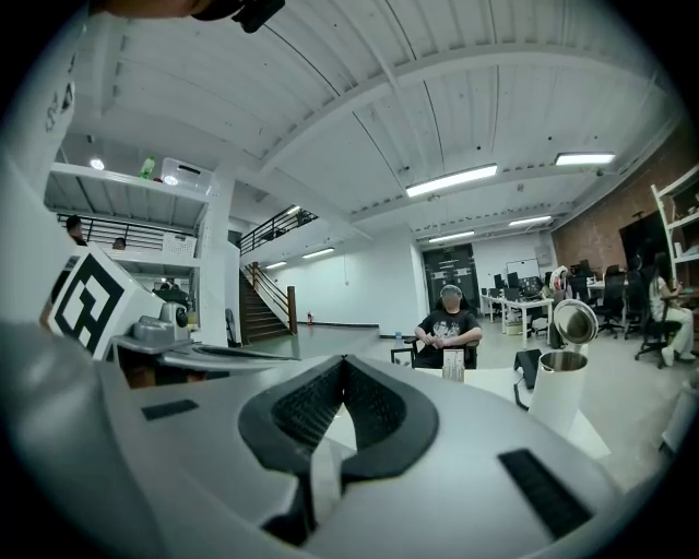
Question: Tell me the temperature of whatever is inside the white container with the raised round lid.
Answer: I can't tell the temperature of its contents from a photo.

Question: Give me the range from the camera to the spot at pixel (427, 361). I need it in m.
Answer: Maybe 1.21m.

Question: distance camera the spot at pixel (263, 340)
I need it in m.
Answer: Close to 3.40m.

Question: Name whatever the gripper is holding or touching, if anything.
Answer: The gripper doesn't appear to be holding any object.

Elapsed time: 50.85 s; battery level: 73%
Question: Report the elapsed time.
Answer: The elapsed time is 50.85 s.

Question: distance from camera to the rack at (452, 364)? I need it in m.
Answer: Looks like 0.61m.

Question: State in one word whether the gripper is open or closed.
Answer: Closed

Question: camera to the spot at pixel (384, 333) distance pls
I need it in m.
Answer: The spot at pixel (384, 333) sits about 4.08m away.

